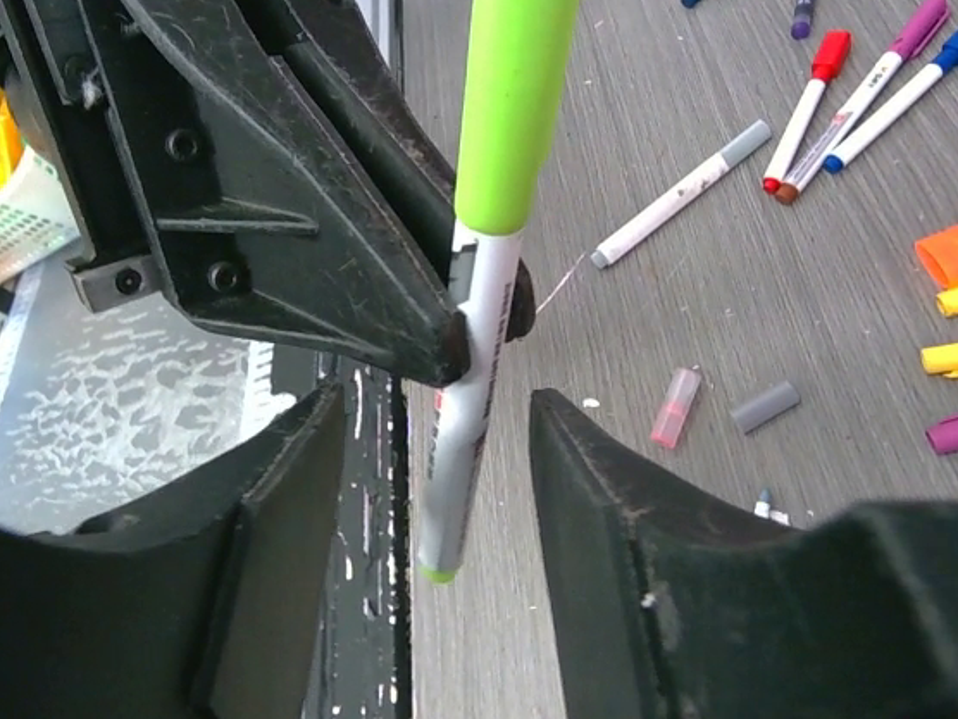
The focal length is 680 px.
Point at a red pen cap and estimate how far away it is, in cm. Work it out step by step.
Position in the image: (836, 45)
Endpoints: (820, 79), (842, 32)
Size in the image = √((842 − 820)² + (79 − 32)²) = 52 px
Physical size ≈ 3.0 cm
Distance = focal length × physical size ÷ size in the image = 680 × 3.0 ÷ 52 = 39.2 cm
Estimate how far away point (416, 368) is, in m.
0.114
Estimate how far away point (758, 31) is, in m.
0.419
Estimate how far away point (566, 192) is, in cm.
43.9
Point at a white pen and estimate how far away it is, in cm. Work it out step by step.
Position in the image: (705, 175)
Endpoints: (595, 263), (766, 126)
Size in the image = √((766 − 595)² + (263 − 126)²) = 219 px
Physical size ≈ 12.2 cm
Distance = focal length × physical size ÷ size in the image = 680 × 12.2 ÷ 219 = 37.9 cm
